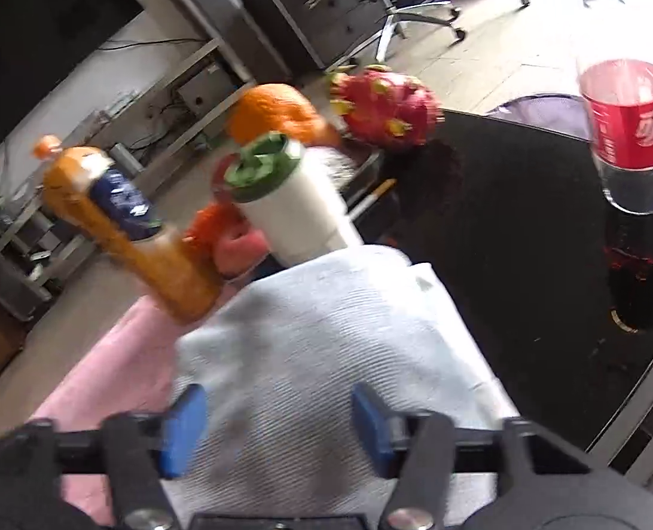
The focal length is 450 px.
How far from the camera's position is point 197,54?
200.5 cm

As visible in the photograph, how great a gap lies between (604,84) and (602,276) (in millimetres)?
162

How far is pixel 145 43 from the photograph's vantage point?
2.069 m

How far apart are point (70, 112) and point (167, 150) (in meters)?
0.618

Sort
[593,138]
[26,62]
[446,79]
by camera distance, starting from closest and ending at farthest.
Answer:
[593,138] < [446,79] < [26,62]

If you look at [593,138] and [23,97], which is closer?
[593,138]

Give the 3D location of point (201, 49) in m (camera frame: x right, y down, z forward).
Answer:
(-0.610, -1.110, 2.011)

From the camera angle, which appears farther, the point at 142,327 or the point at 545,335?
the point at 142,327

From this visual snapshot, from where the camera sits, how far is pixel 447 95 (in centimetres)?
138.2

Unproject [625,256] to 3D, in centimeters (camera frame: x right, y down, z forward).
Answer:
(22.4, -0.9, 27.6)

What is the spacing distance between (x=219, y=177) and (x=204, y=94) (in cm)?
193.3

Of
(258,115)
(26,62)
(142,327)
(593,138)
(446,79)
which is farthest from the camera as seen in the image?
(26,62)

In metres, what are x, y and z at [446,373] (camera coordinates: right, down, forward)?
(0.063, 0.055, 0.220)

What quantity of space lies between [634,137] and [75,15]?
8.189 feet

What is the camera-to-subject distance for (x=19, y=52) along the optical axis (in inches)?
67.34

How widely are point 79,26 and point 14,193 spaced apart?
0.994 metres

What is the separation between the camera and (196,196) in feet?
6.492

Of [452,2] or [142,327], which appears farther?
[452,2]

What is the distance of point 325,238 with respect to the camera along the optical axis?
424 millimetres

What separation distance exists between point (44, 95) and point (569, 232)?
2.443 m

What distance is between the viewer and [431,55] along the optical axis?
1669 mm

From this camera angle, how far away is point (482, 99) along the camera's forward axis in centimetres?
125.6

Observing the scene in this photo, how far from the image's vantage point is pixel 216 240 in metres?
0.519
